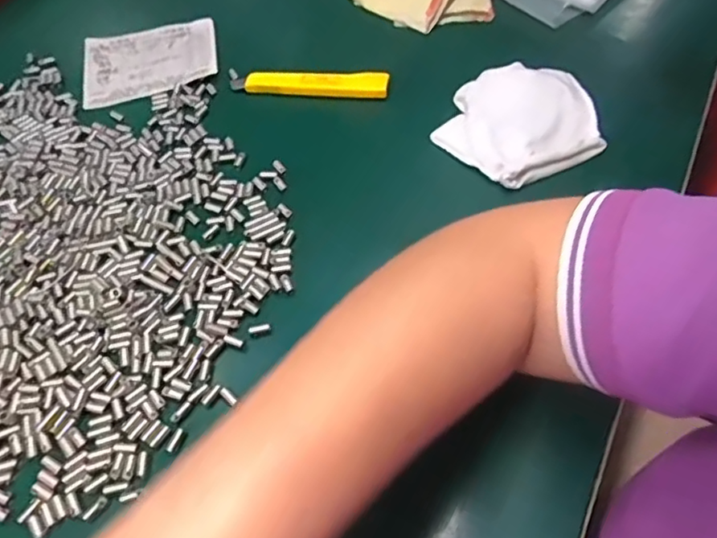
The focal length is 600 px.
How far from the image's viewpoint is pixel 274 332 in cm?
36.7

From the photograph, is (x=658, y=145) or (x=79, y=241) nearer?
(x=79, y=241)

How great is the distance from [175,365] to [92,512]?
81 millimetres

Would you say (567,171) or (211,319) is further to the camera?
(567,171)

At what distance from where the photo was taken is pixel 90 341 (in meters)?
0.366

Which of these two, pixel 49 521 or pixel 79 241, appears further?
pixel 79 241

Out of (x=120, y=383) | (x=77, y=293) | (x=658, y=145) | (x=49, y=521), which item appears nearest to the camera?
(x=49, y=521)

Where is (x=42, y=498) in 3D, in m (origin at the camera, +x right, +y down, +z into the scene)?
(-0.158, 0.114, 0.323)

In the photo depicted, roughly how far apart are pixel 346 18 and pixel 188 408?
38.1cm

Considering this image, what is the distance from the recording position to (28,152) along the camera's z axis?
460 millimetres

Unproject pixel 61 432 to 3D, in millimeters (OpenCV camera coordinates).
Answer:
(-158, 87, 342)

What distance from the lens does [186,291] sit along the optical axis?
1.254ft

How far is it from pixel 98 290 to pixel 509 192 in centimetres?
27.4

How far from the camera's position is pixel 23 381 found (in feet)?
1.180

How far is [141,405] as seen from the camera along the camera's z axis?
34.6 cm

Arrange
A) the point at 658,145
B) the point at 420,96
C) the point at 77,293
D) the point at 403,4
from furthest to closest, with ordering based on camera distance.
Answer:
1. the point at 658,145
2. the point at 403,4
3. the point at 420,96
4. the point at 77,293

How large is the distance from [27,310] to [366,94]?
0.899 ft

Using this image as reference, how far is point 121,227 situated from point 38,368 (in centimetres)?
10.1

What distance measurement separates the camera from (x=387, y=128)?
1.493ft

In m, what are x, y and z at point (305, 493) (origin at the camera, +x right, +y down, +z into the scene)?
(-0.015, 0.067, 0.188)

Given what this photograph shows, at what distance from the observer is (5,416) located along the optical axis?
349 mm

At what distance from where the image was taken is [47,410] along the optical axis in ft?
1.142

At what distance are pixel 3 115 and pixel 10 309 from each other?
0.191 meters
